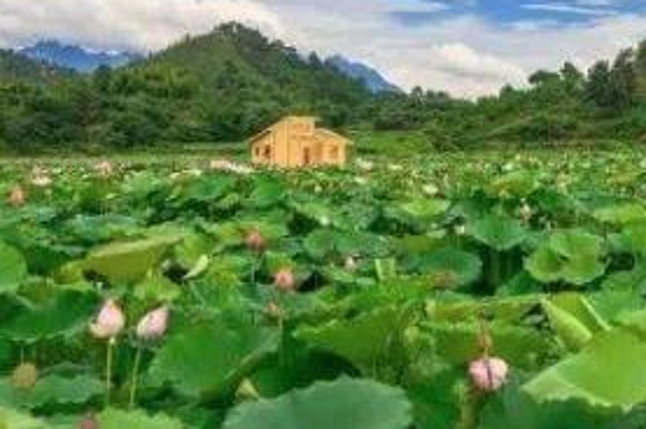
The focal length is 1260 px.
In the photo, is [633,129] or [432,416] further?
[633,129]

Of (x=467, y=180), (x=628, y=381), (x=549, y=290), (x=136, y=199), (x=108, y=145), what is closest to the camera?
(x=628, y=381)

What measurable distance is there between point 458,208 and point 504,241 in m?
1.30

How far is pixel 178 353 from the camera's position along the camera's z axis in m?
2.82

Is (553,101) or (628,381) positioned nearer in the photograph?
(628,381)

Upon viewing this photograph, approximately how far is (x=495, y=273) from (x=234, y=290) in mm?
2473

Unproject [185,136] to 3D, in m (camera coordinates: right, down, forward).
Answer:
(-7.66, -4.38, 70.89)

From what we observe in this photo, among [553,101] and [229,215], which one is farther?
[553,101]

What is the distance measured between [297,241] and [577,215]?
2164mm

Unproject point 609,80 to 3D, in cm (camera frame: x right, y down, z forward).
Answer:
(1694, -790, 7341)

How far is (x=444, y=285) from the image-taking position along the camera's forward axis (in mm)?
4684

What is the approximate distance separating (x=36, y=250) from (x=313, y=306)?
180 centimetres

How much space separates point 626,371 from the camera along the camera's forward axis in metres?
2.31

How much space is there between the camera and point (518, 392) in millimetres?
2425

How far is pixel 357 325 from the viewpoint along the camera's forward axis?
257cm

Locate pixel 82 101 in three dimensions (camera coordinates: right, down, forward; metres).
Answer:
(-13.55, -6.42, 72.01)

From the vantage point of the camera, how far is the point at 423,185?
34.0 feet

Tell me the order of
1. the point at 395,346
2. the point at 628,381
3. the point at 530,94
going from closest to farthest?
1. the point at 628,381
2. the point at 395,346
3. the point at 530,94

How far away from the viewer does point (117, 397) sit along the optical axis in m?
3.00

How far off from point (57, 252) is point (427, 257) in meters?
1.50

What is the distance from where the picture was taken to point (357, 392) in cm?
231

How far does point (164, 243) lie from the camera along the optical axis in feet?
11.6

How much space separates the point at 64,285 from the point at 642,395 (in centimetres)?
212
